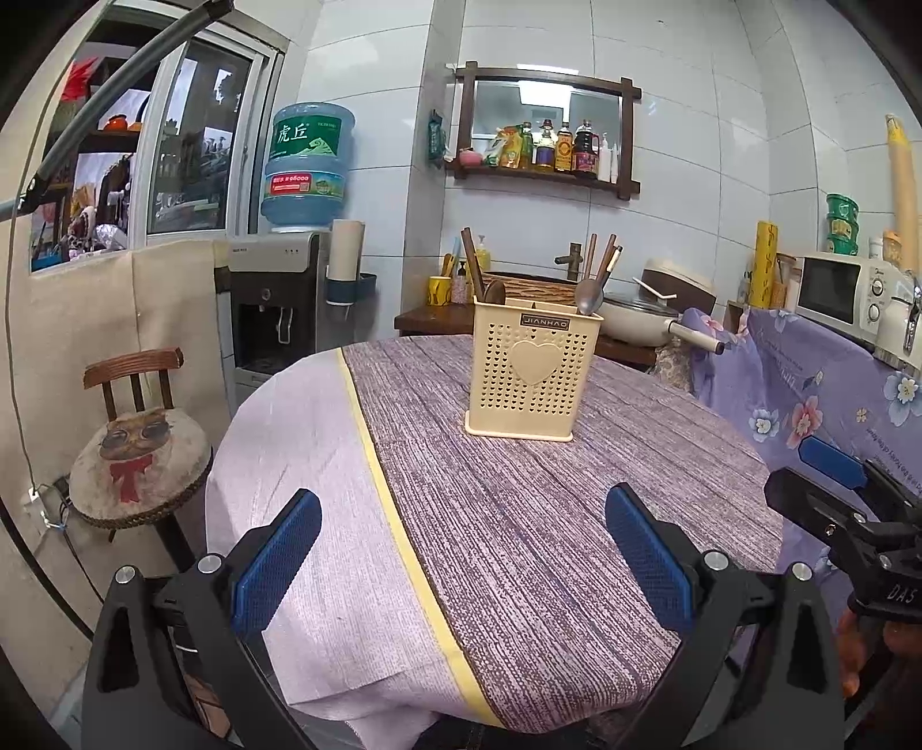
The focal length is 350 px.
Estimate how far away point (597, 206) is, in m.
1.191
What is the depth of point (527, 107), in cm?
109.0
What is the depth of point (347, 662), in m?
0.146
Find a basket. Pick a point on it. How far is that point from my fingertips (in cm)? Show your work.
Where the fingertips would meet: pixel (461, 479), depth ≈ 13.1 cm
Basket: pixel (533, 350), depth ≈ 36.9 cm
Forward = object depth − fingertip depth = 36.9 − 13.1 = 23.8 cm
Right of the fingertips ≈ 7.6 cm
Down from the fingertips ≈ -7.4 cm
Distance = √(forward² + right² + down²) = √(23.8² + 7.6² + (-7.4)²) = 26.1 cm
